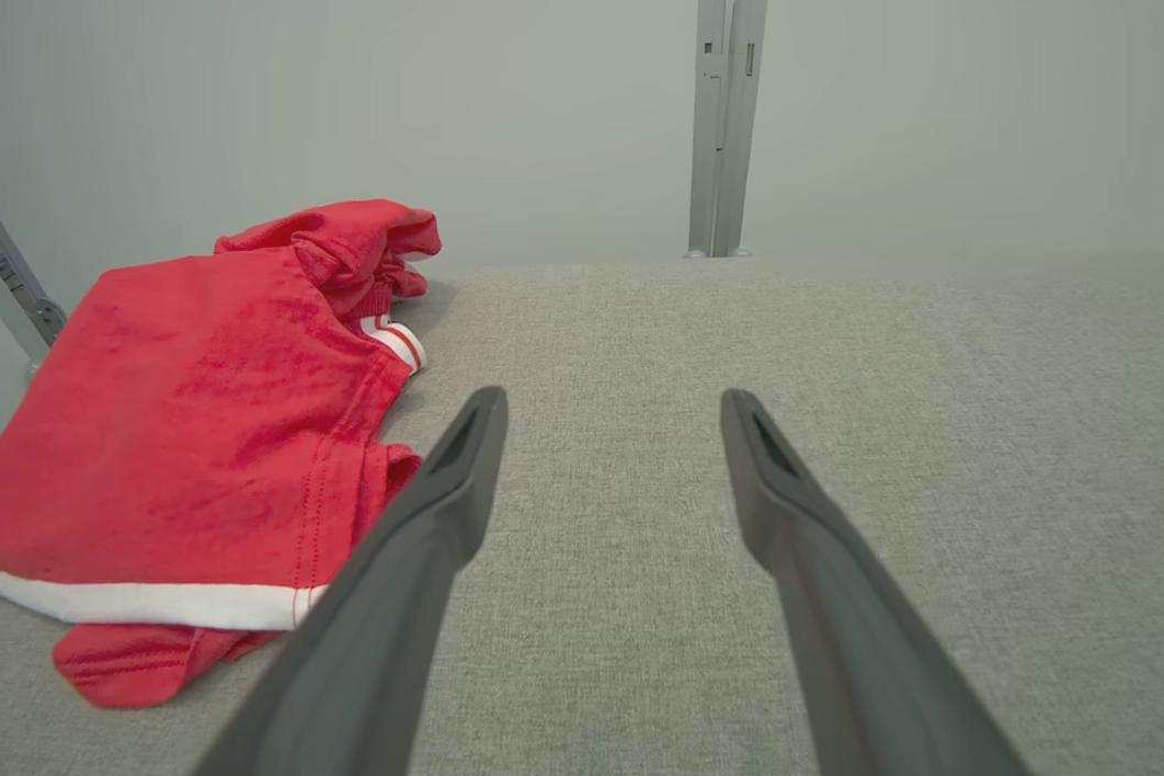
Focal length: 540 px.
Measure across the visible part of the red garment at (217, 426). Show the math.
Real size: about 24.5 cm
Edge pixels: (72, 621), (385, 202)
Size in the image = sqrt((385 - 72)^2 + (621 - 202)^2) = 523 px
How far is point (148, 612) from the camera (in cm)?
18.0
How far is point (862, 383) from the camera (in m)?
0.28
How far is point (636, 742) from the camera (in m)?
0.16
